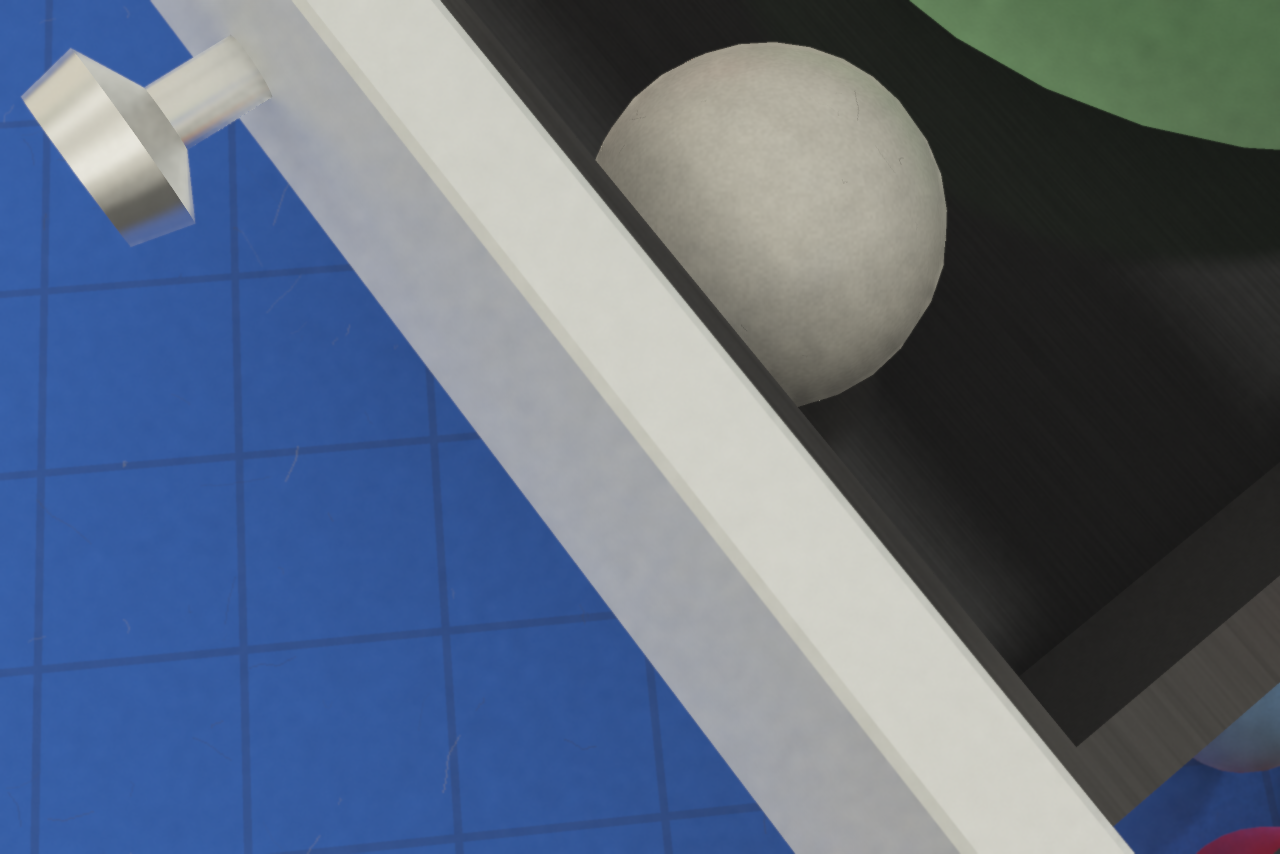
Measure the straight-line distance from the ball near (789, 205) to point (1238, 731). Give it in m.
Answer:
0.207
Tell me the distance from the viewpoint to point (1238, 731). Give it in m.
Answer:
0.327
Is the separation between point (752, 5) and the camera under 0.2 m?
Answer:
No.
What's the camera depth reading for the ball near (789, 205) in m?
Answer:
0.191
